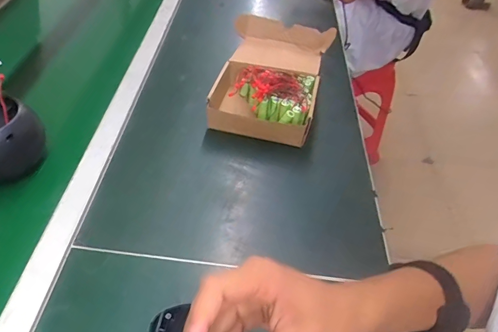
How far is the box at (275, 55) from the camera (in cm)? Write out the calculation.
Endpoints: (281, 22), (249, 137)
Actual span: about 21.4 cm
Span in pixels = sqrt((281 - 249)^2 + (137 - 22)^2) = 119 px
Focal length: about 370 px
Depth = focal length * actual span / span in pixels = 370 * 21.4 / 119 = 66.5 cm
